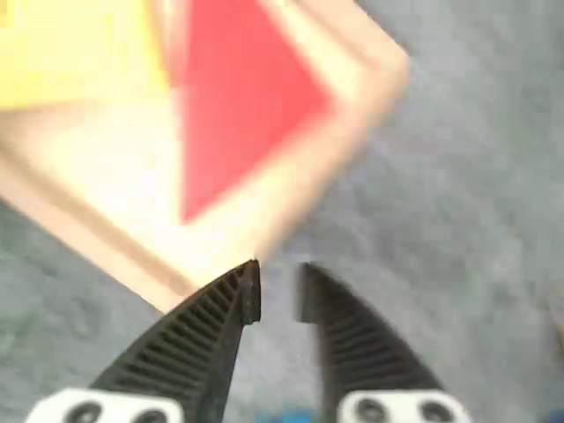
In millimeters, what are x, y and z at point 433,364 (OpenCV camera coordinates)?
(58, 63, 164)

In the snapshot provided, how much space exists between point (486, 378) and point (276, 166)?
124mm

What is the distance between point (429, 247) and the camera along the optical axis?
0.151 meters

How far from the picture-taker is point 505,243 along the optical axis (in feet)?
0.493

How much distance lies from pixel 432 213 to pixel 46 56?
0.470 feet

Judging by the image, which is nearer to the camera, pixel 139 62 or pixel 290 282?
pixel 139 62

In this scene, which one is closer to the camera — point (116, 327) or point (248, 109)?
point (248, 109)

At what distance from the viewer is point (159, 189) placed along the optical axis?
0.143 m

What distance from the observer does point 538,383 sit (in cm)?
16.8

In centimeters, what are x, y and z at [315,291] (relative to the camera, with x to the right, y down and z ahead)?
(0.7, 2.2, 11.2)

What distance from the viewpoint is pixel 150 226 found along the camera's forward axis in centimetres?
14.6

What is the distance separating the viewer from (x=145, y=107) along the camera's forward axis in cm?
13.6

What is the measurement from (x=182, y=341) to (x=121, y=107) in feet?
0.282

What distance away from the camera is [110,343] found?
0.160m

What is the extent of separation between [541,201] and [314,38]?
0.331ft

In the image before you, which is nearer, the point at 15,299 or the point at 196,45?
the point at 196,45

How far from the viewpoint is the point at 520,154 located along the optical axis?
0.142 m

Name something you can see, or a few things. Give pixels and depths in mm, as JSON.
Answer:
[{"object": "red triangle", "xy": [239, 98], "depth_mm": 136}]
